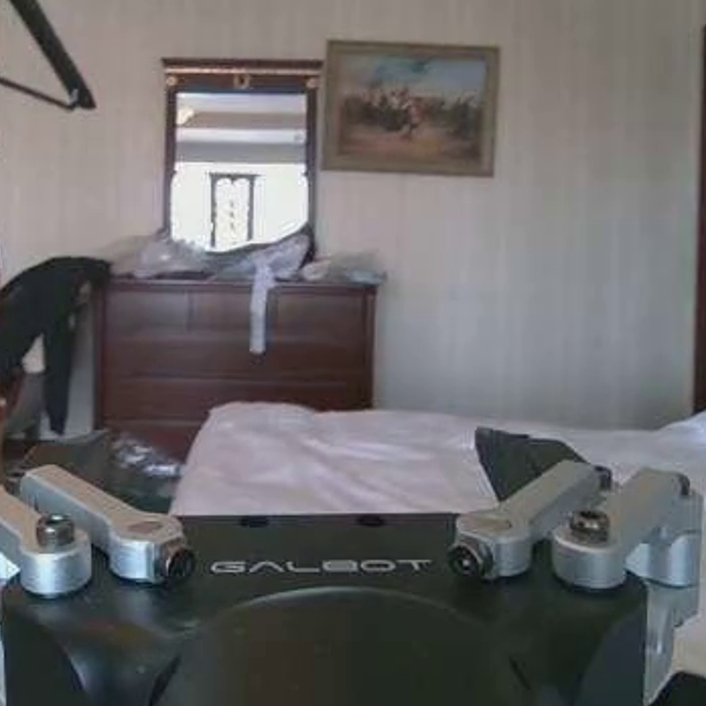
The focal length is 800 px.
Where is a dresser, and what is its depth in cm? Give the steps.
Pixel: (175, 358)
Endpoints: (97, 366), (372, 371)
Span in pixels = sqrt((372 - 97)^2 + (371 - 366)^2) = 275 px
True span: about 114.5 cm
Depth = focal length * true span / span in pixels = 800 * 114.5 / 275 = 333.1 cm
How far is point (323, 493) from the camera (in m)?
1.22
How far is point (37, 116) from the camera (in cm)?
379.9
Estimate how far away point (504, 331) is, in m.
3.77
